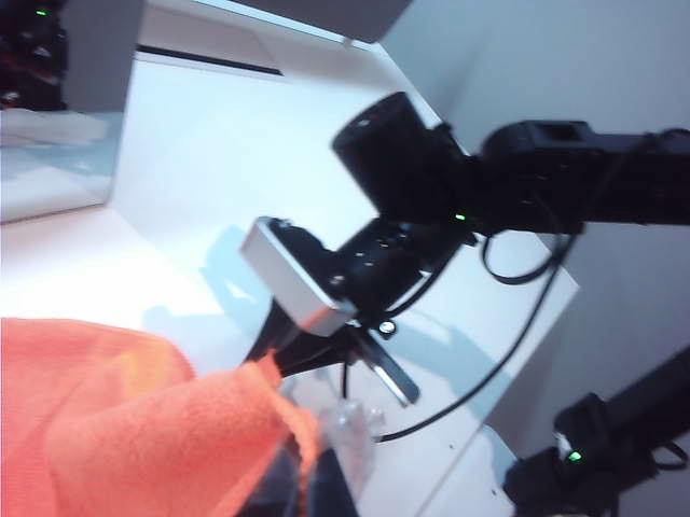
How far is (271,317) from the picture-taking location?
0.34m

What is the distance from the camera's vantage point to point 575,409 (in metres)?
0.49

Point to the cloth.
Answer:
(118, 419)

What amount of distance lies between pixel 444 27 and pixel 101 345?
104.0 cm

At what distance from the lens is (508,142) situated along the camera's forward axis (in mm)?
307

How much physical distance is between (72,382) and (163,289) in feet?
0.38

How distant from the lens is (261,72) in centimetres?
73.5

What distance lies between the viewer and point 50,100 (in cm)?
30.9

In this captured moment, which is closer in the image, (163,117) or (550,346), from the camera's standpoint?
(163,117)

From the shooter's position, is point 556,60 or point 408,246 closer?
point 408,246

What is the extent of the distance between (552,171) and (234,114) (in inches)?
17.49

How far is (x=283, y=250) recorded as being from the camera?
25.7 centimetres

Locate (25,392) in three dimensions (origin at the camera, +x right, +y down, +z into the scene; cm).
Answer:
(-18.5, 7.5, 27.6)

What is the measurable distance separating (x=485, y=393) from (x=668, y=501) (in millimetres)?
763

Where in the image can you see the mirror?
[54, 161]

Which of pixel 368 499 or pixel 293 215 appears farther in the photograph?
pixel 293 215

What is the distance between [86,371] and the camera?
306 millimetres

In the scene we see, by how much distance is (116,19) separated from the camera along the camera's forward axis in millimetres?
312

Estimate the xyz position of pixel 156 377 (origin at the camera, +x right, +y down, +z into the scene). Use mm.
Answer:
(-131, 79, 327)
